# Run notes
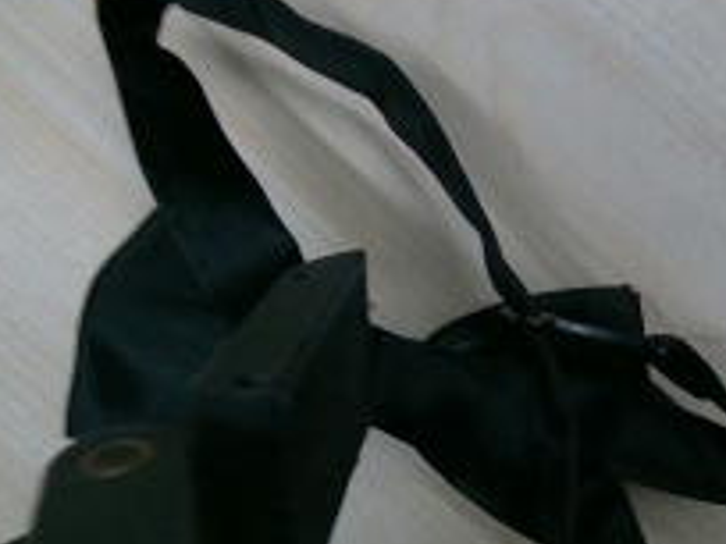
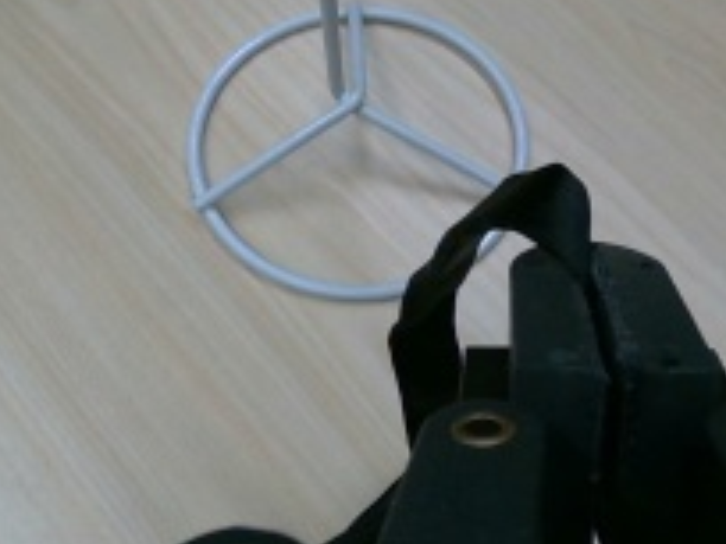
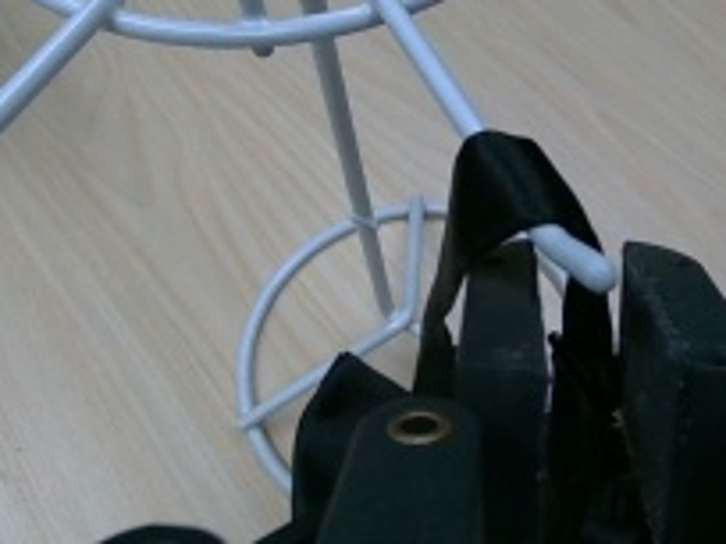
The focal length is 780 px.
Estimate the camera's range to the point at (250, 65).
39.5 centimeters
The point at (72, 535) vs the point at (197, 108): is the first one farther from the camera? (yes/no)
No
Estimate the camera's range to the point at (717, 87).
35.1 centimeters
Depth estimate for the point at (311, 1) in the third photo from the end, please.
15.3 centimeters
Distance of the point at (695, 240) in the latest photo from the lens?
31.1 centimeters
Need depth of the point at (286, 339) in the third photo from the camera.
31.8 centimeters
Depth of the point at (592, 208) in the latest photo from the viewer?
32.6 centimeters
